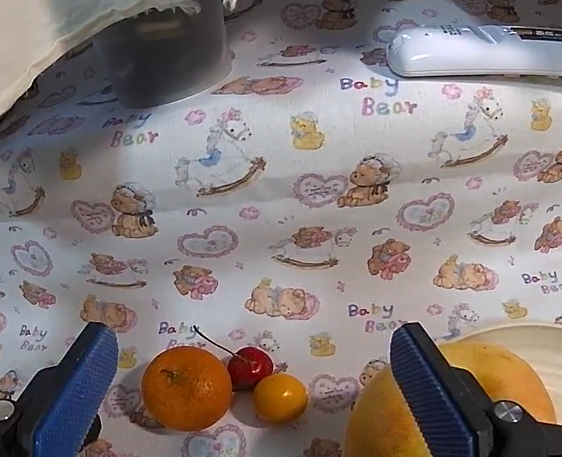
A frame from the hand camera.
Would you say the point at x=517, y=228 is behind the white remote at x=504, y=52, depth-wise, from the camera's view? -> Yes.
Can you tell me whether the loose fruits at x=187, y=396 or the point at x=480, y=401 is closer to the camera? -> The point at x=480, y=401.
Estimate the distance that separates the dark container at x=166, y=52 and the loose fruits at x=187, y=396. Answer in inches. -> 7.3 inches.
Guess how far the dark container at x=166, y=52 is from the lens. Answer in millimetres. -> 201 millimetres.
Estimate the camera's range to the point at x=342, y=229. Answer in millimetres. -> 246 millimetres.
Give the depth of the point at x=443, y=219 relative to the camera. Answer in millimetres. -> 241 millimetres.
